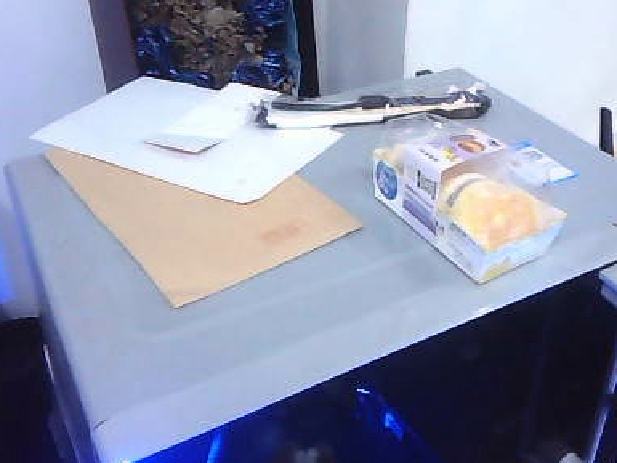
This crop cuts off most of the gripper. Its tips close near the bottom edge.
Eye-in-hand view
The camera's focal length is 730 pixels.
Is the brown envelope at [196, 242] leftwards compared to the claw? yes
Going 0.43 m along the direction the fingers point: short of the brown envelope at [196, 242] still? no
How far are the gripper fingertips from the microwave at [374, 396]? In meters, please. 0.350 m
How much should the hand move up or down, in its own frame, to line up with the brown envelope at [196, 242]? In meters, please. 0.203 m down
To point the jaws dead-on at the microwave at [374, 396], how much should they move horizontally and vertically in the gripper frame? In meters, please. 0.006 m right, 0.249 m down
